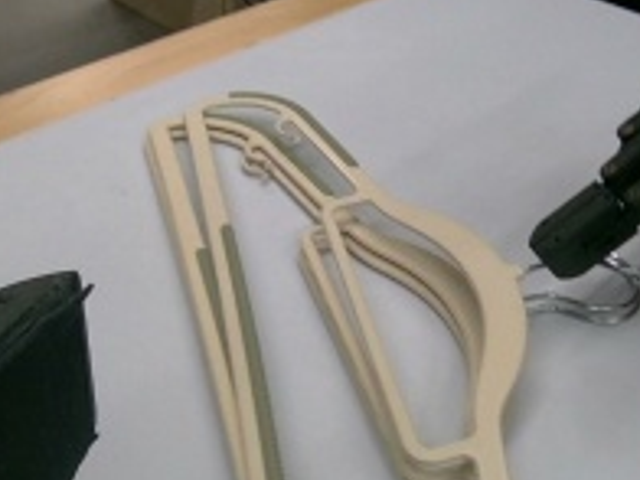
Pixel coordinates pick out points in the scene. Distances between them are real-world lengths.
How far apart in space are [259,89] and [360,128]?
8.5cm

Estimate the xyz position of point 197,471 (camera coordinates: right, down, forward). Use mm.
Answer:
(-46, 88, 266)

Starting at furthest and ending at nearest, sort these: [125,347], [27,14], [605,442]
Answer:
[27,14] → [125,347] → [605,442]

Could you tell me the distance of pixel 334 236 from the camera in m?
0.361

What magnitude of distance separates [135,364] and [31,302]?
23.3 centimetres

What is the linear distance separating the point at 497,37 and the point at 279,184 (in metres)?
0.248

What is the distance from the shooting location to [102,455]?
0.895ft

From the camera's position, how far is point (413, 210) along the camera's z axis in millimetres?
379

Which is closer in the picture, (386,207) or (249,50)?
(386,207)

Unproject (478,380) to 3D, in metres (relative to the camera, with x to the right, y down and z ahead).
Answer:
(0.065, 0.057, 0.287)

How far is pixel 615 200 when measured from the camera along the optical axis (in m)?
0.299

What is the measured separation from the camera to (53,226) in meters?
0.379

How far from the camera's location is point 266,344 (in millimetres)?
315

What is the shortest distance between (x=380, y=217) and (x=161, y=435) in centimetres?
16.6

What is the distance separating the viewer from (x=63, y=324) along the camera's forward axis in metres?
0.086

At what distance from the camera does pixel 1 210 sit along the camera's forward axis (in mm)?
391

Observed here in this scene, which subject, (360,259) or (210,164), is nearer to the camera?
(360,259)
